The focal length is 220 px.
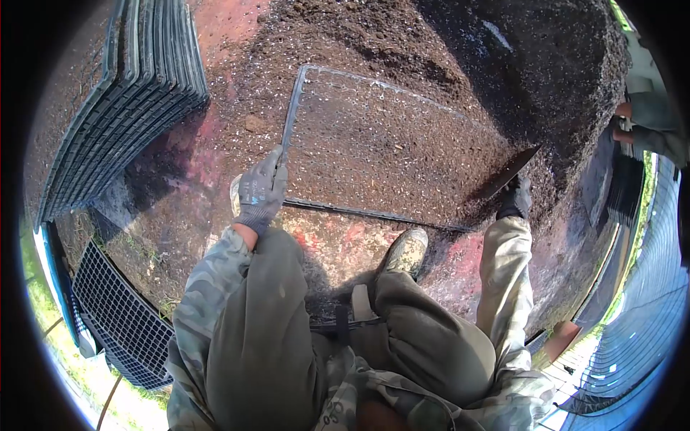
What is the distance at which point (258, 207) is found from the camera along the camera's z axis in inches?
13.85

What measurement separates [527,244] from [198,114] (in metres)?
0.74

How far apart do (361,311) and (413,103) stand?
45.5cm

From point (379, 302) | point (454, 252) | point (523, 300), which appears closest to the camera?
point (523, 300)

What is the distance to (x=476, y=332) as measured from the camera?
209 mm

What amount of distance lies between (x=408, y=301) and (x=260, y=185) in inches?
12.33

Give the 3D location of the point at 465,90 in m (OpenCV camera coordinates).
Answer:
(0.238, -0.281, 0.391)

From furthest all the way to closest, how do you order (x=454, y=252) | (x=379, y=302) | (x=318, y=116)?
1. (x=454, y=252)
2. (x=379, y=302)
3. (x=318, y=116)

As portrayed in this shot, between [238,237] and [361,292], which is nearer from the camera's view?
[238,237]

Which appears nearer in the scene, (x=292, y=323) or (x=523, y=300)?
(x=292, y=323)

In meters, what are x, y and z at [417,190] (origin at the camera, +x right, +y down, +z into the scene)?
(0.126, -0.057, 0.460)

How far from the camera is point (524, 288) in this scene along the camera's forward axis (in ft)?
0.88

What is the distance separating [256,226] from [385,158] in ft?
0.89

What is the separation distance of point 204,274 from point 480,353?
1.241ft

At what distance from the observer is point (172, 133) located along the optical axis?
1.118ft

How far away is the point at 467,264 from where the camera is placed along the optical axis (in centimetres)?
64.1

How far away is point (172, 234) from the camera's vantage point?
1.386ft

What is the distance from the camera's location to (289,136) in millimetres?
378

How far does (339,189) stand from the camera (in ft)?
1.41

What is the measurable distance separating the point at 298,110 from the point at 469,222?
471 mm

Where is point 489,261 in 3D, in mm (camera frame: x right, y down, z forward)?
(254, 86, 368)

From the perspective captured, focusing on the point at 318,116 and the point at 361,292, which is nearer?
the point at 318,116

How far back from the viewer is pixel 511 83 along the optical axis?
39.0 centimetres
